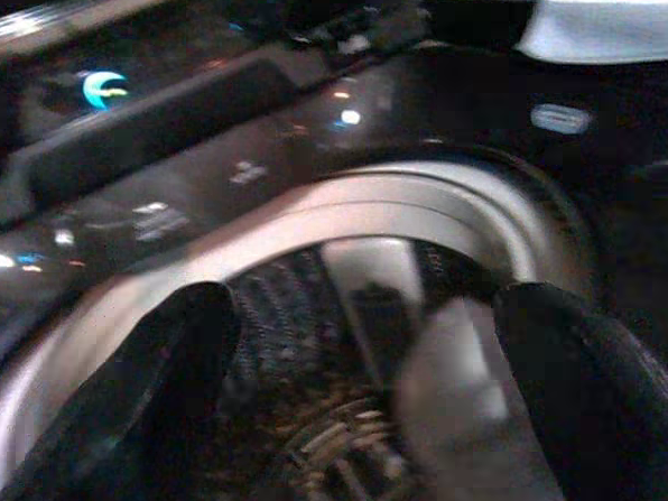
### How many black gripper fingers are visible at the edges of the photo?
Two fingers

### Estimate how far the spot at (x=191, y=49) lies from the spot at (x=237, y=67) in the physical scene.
Approximately 3.4 cm.

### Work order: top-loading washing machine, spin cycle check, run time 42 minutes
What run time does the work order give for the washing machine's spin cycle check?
42 minutes

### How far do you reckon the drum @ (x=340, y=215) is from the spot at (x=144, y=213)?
Approximately 18.4 cm.

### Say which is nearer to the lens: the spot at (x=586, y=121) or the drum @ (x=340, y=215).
The spot at (x=586, y=121).

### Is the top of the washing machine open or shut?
Open

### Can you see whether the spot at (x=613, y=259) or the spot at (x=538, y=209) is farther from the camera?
The spot at (x=538, y=209).

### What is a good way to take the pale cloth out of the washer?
Pinch a fold and lift gently

